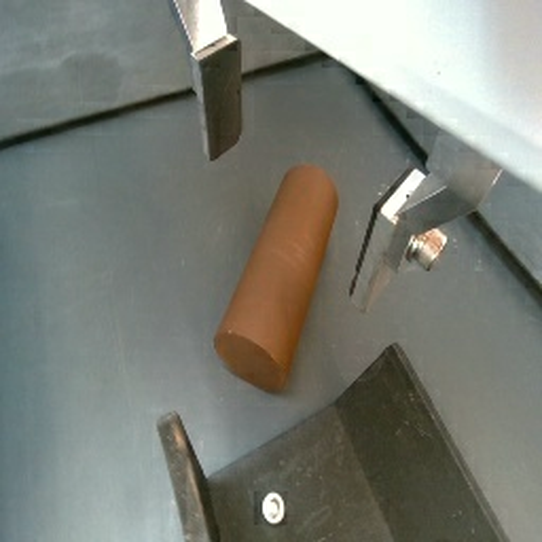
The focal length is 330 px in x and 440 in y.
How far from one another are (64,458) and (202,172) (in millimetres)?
171

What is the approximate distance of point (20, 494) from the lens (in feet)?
0.519

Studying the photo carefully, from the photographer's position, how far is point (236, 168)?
0.879ft

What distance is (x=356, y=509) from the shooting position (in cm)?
15.1

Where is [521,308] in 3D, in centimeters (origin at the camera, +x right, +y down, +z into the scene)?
(16.5, 1.7, 21.1)

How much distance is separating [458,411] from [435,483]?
0.184 ft

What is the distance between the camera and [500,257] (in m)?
0.229

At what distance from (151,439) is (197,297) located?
0.224 feet

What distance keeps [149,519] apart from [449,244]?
22.7 centimetres

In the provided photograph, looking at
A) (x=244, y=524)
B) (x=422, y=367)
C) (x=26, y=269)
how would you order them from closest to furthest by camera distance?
(x=244, y=524) < (x=422, y=367) < (x=26, y=269)

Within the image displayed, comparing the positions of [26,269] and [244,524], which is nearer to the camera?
[244,524]

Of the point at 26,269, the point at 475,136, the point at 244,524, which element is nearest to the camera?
the point at 475,136

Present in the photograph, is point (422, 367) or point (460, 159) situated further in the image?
point (422, 367)

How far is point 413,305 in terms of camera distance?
0.690 ft

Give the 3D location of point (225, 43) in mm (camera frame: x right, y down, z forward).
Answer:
(-17, -76, 145)

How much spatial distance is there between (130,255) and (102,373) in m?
0.065

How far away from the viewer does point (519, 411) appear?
18.0cm

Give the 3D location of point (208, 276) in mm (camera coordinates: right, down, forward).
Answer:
(-37, 1, 218)

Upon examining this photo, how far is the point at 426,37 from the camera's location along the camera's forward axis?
0.210 feet

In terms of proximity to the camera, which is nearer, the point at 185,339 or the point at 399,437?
the point at 399,437

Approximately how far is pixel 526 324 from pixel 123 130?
0.321 m

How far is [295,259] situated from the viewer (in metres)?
0.177

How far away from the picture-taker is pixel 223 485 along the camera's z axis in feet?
0.508
